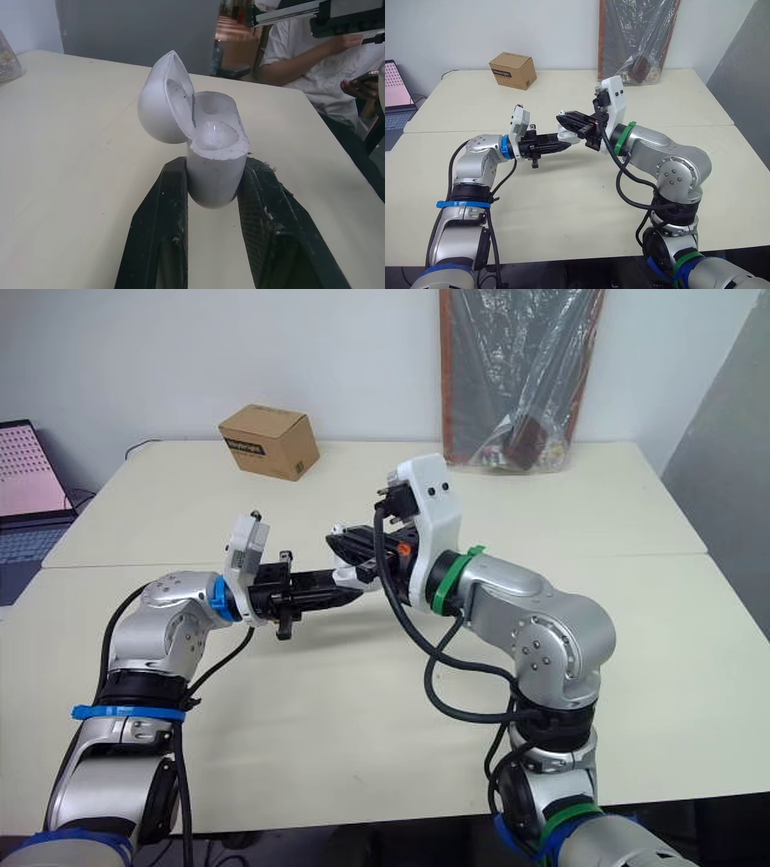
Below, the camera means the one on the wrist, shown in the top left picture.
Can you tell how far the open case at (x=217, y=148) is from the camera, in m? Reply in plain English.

The open case at (x=217, y=148) sits 0.075 meters from the camera.

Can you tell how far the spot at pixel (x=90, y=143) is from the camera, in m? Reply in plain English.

The spot at pixel (x=90, y=143) sits 0.324 meters from the camera.

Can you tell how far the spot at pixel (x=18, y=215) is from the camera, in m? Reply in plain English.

The spot at pixel (x=18, y=215) sits 0.221 meters from the camera.

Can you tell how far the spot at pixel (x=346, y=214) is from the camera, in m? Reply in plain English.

The spot at pixel (x=346, y=214) sits 0.268 meters from the camera.

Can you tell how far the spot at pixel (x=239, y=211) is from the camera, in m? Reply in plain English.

The spot at pixel (x=239, y=211) sits 0.081 meters from the camera.

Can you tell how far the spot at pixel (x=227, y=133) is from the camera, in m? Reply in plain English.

The spot at pixel (x=227, y=133) sits 0.079 meters from the camera.

